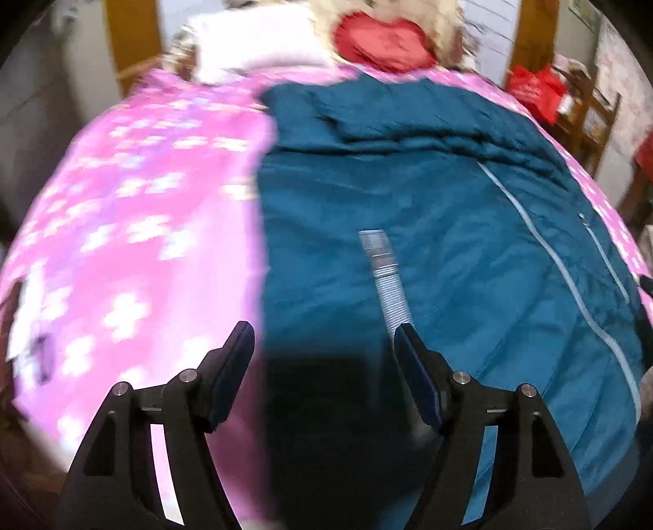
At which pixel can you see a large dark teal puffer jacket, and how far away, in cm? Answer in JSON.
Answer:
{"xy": [428, 228], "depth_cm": 18.3}

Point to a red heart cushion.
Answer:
[379,36]

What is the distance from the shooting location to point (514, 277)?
15.3cm

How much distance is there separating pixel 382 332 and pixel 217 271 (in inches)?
4.97

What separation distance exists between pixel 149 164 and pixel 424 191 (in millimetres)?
366

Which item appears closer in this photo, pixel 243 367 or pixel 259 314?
pixel 243 367

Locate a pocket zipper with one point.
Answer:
(605, 257)

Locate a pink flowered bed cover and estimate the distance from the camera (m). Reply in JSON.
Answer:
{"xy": [134, 228], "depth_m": 0.209}

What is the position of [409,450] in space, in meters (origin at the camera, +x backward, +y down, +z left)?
(-0.103, 0.100, -0.047)

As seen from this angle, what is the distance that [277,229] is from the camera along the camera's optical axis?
18.3cm

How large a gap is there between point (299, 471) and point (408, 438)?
0.202 ft

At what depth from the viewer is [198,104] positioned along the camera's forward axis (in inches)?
16.98

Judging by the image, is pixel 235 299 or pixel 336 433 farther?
pixel 235 299

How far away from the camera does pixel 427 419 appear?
6.7 centimetres

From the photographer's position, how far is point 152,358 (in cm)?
13.8

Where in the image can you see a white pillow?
(252,49)

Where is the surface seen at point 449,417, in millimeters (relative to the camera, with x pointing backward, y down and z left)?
(-58, 45, -38)

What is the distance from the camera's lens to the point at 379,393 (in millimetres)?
124

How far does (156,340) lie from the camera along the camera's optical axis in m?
0.146

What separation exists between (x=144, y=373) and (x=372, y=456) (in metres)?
0.155

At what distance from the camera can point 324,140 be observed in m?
0.233

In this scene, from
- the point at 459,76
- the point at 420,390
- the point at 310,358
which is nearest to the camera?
the point at 420,390
